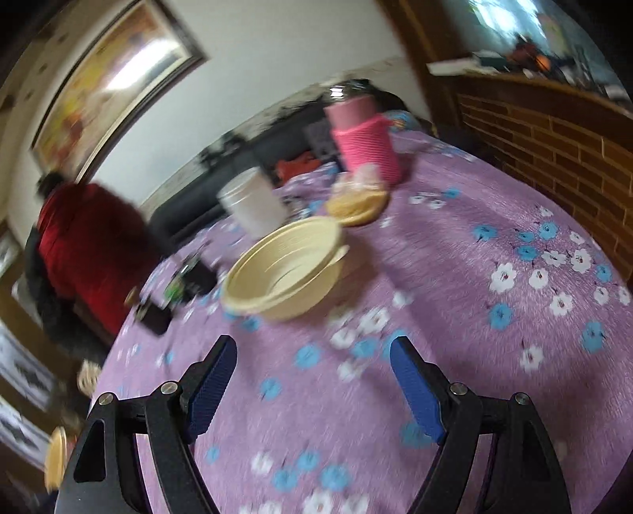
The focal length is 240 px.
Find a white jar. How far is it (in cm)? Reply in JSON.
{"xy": [253, 208], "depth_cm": 38.2}
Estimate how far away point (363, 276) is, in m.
0.242
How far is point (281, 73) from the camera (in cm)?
110.5
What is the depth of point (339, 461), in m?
0.133
